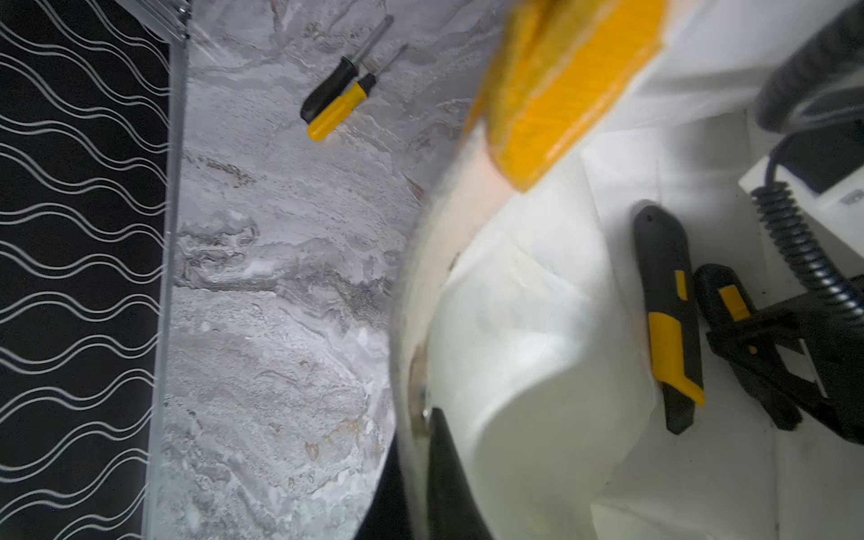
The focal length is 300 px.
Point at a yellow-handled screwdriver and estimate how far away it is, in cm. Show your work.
Position in the image: (337, 111)
Opposite edges: (310, 137), (407, 44)
Size in pixels = sqrt((407 - 310)^2 + (137 - 44)^2) = 134 px
Real size: about 14.3 cm
Depth = focal length * real size / size in pixels = 300 * 14.3 / 134 = 32.0 cm
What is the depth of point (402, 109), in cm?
32.1
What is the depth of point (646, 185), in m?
0.251
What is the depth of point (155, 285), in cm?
37.1
